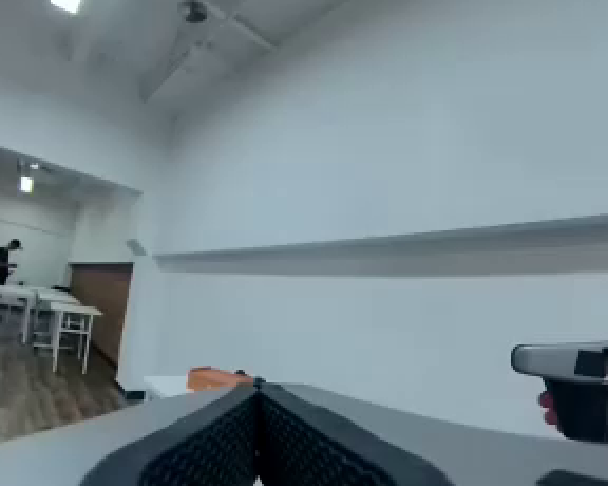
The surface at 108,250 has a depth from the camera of 418 cm.
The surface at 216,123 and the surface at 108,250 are 289 cm apart.
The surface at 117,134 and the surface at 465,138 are 310 cm apart.
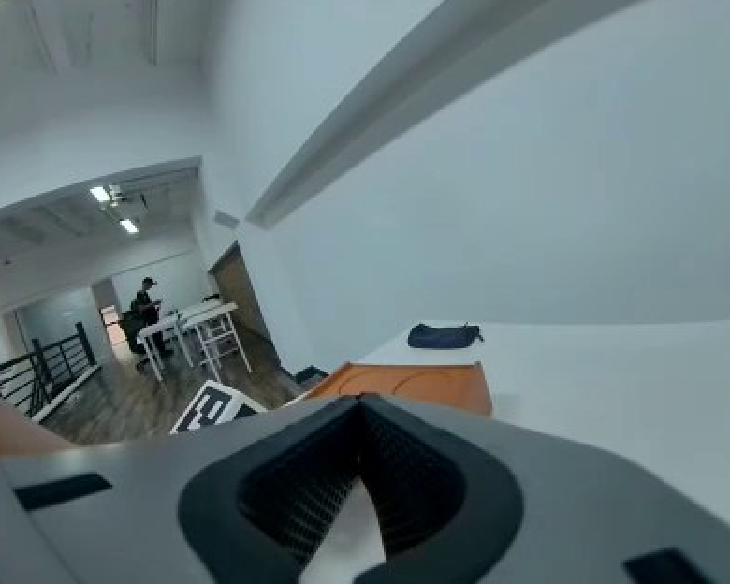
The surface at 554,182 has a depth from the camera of 57 cm.
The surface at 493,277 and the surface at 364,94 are 73 cm apart.
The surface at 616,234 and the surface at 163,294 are 651 cm apart.
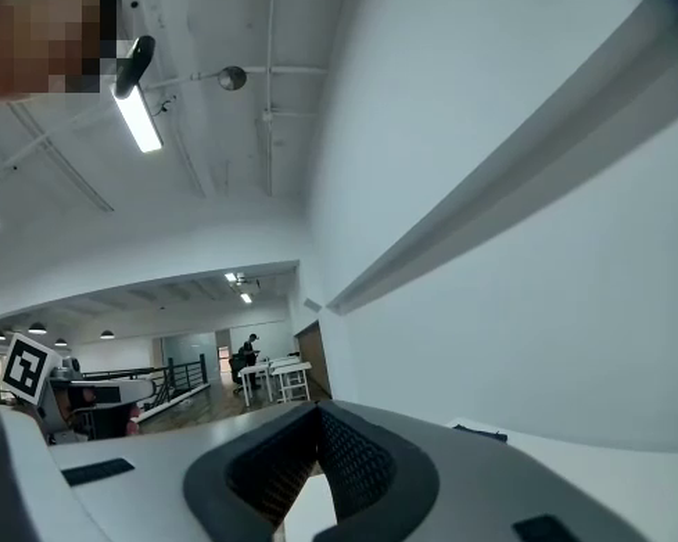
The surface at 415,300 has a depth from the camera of 115 cm.
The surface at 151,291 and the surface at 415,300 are 541 cm apart.
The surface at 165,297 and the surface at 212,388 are 272 cm apart.
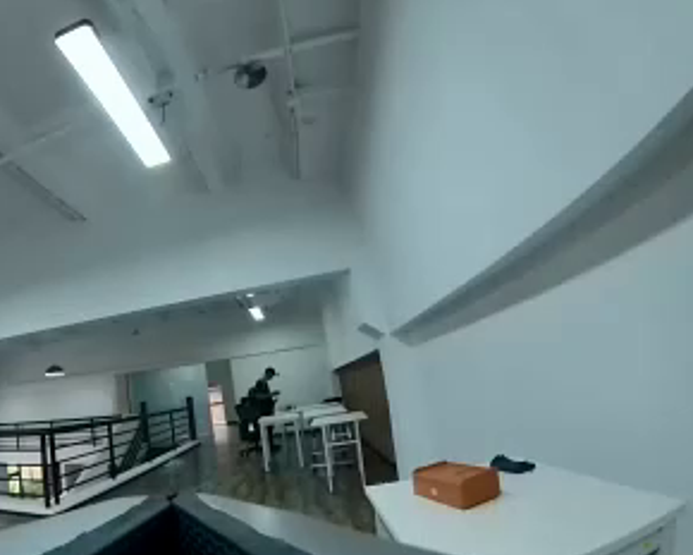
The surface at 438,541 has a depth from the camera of 78 cm.
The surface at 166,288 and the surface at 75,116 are 181 cm apart.
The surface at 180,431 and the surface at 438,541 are 558 cm apart.
